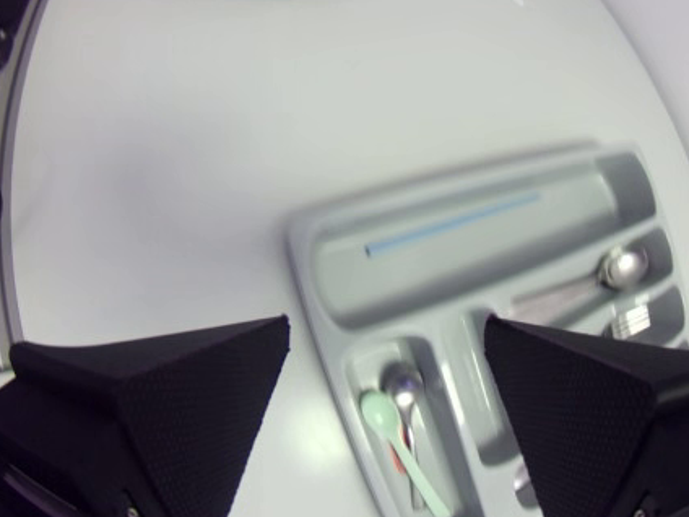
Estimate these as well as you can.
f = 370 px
Q: Tell me how far into the scene the point at (506, 142) sits, measured from the camera.
A: 139 cm
B: 66 cm
C: 292 cm
D: 32 cm
A: D
Q: The point at (111, 139) and the point at (322, 147): distance?
A: 31 cm
B: 18 cm
C: 11 cm
A: B
Q: The point at (421, 82) — depth?
A: 46 cm
B: 31 cm
A: B
Q: does the camera sit more than 10 cm from the point at (156, 160)
A: No
B: Yes
A: B
Q: How far is the point at (111, 139) from where the picture was taken?
A: 12 cm
B: 25 cm
A: B
Q: Would you say the point at (379, 103) lies more than 40 cm from where the camera is?
A: No
B: Yes
A: A
